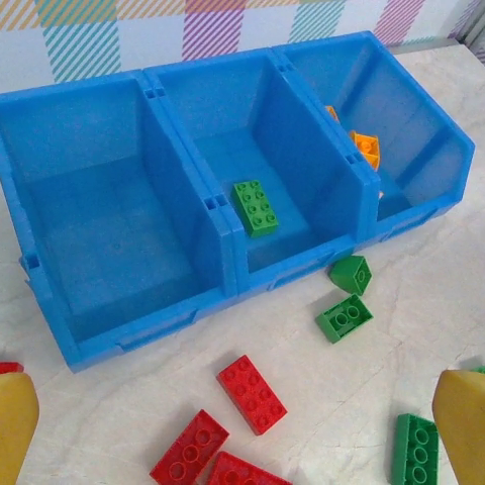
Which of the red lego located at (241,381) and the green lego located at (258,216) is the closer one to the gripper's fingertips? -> The red lego
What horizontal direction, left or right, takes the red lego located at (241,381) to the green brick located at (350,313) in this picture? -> Right
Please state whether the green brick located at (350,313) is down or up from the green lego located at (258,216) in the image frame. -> Down
